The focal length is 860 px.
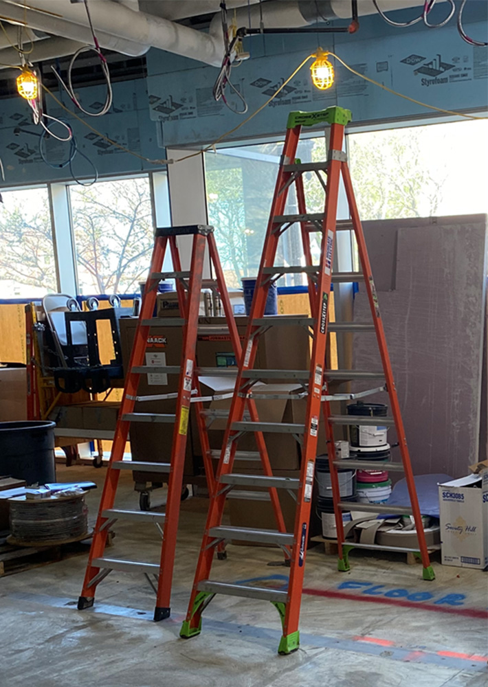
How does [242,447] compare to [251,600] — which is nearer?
[251,600]

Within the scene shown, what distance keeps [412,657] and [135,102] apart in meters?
6.69

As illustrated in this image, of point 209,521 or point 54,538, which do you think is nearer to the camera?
point 209,521

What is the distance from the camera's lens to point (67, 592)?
4.32m

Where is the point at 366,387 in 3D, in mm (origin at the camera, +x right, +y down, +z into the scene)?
(787, 286, 5527)

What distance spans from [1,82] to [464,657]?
27.2 ft

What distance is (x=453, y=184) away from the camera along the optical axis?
21.9 ft

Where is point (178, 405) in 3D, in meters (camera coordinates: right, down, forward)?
(-0.30, 0.28, 3.93)

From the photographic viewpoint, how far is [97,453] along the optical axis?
7676 millimetres

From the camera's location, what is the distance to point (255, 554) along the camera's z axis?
4789 mm

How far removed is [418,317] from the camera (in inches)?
213

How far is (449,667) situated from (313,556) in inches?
63.0

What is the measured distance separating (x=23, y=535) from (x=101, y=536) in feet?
2.92

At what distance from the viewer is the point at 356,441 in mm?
4738

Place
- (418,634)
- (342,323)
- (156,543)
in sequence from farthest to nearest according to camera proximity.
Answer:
(156,543), (342,323), (418,634)

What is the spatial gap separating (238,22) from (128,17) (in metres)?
1.00

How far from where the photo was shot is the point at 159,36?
6312 millimetres

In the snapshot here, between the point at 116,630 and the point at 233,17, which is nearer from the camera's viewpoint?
the point at 116,630

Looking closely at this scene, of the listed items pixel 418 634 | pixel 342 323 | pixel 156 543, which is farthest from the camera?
pixel 156 543

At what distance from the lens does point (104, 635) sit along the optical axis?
3.67m

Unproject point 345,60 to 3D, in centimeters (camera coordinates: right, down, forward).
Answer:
(79, -221, 670)

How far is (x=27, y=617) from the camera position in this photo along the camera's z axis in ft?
13.1

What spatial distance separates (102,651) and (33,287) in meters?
6.79
